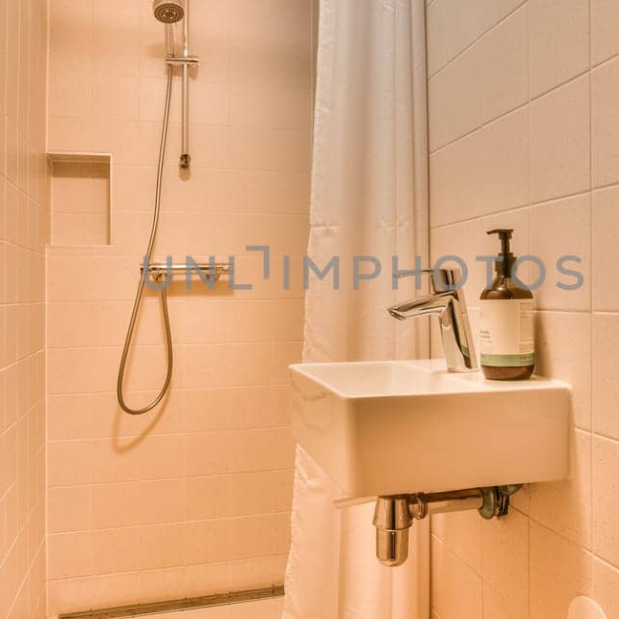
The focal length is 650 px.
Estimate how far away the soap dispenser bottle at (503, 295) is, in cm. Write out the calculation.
Opposite edges: (507, 228), (507, 381)
True size ≈ 22.2 cm
Apparent size = 381 - 228 = 153 px
Depth = focal length × true size / apparent size = 650 × 22.2 / 153 = 94.3 cm
